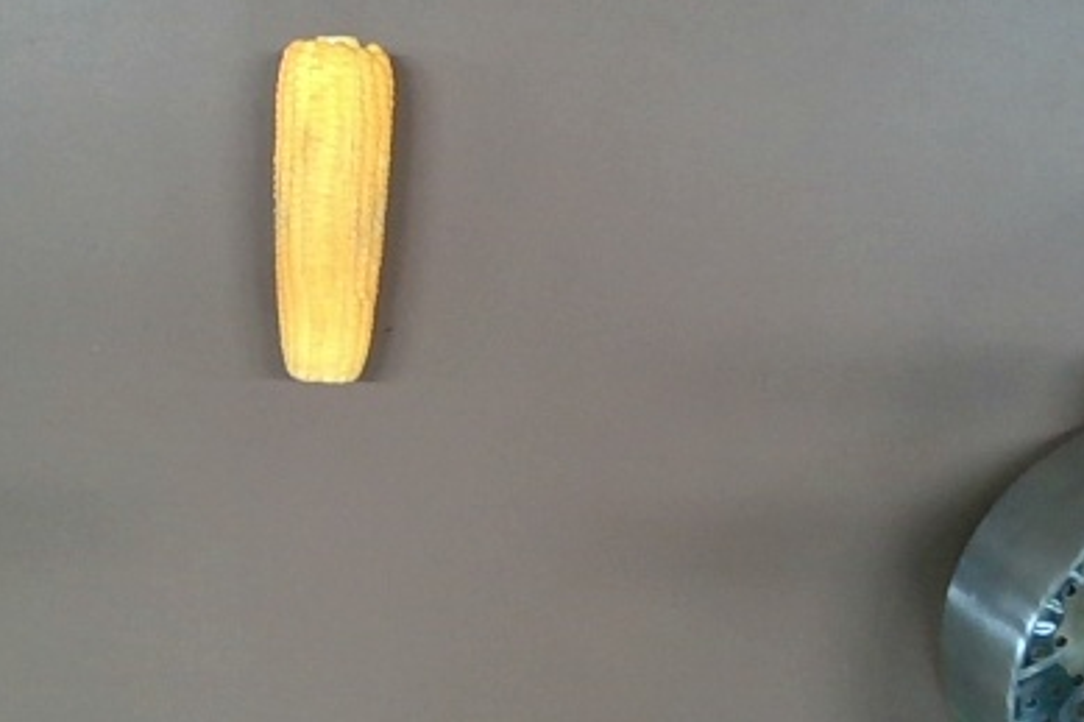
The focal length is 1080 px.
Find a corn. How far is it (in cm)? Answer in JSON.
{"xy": [335, 79], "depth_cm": 46.0}
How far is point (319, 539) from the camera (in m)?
0.555
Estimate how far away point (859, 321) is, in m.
0.527
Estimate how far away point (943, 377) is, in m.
0.534
